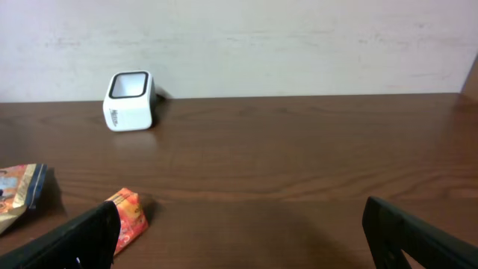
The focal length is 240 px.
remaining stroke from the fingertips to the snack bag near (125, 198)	5.2 in
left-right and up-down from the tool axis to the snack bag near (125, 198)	left: 4.7 in and down: 3.9 in
